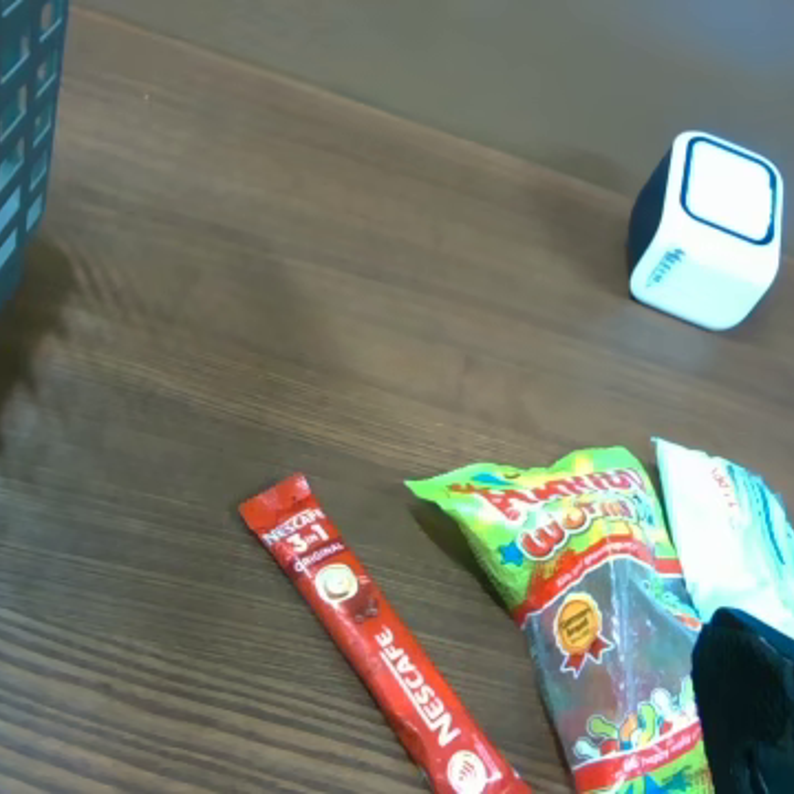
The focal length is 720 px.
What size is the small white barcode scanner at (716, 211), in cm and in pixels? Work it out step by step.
Real size ≈ 13.6 cm
Endpoints: (676, 314), (742, 148)
Apparent size = √((742 − 676)² + (314 − 148)²) = 179 px
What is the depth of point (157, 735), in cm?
25.1
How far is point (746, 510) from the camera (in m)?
0.36
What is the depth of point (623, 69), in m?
0.57
